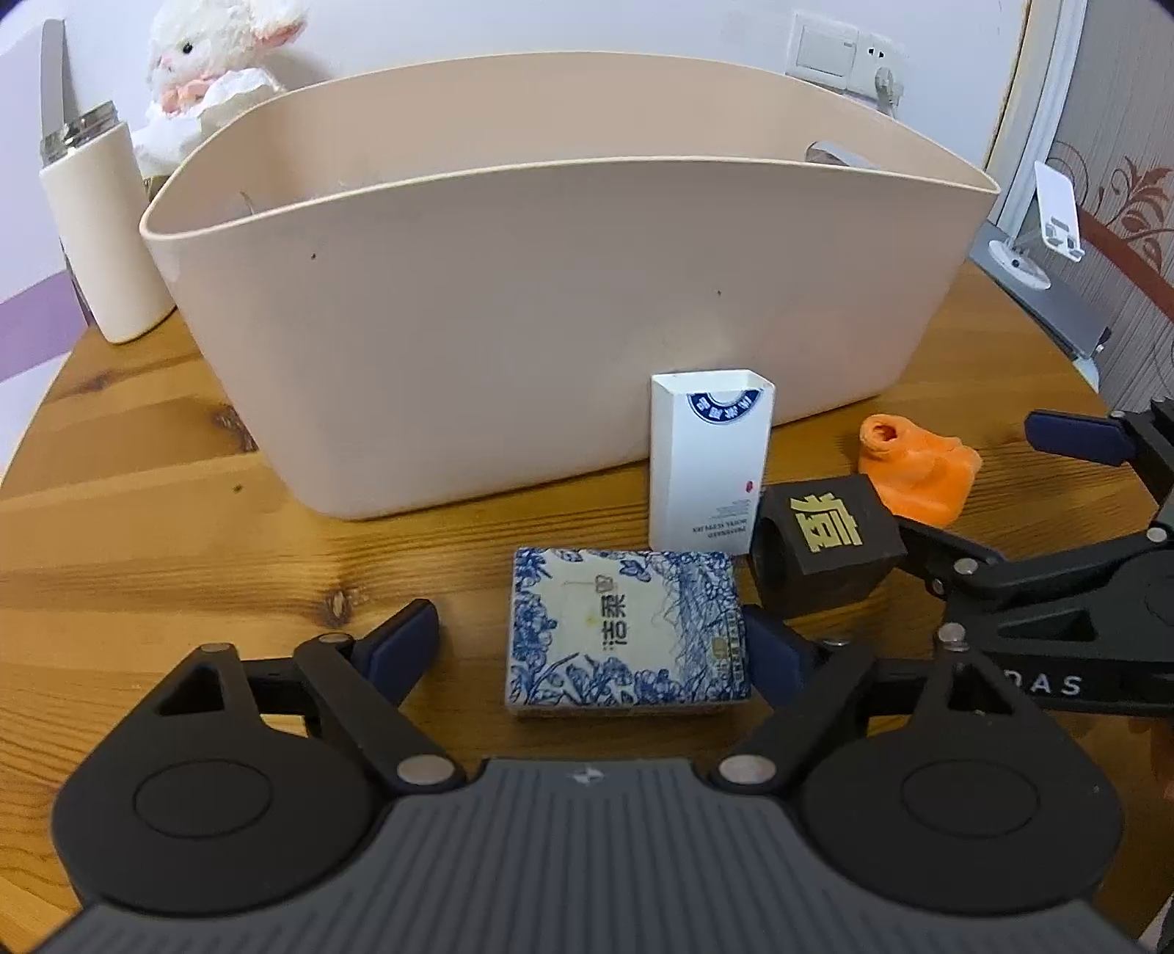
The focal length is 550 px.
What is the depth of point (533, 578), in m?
0.141
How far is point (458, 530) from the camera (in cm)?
18.4
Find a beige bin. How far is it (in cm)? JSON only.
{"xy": [434, 279], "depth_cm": 10.7}
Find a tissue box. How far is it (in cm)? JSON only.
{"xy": [613, 630], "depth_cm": 13.4}
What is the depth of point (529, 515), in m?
0.189
